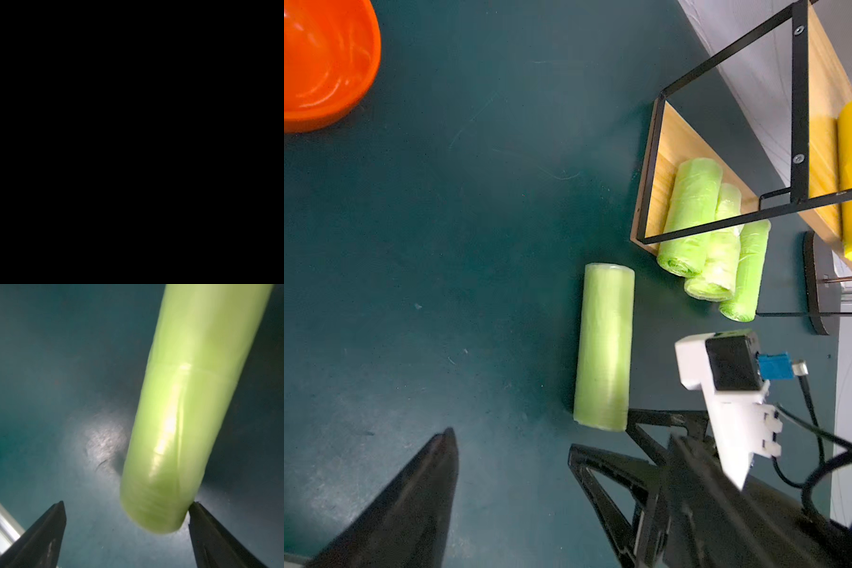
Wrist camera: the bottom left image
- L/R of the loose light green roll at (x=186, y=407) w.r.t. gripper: Right
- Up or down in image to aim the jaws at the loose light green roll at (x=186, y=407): Up
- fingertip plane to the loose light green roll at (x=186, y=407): 0.9 cm
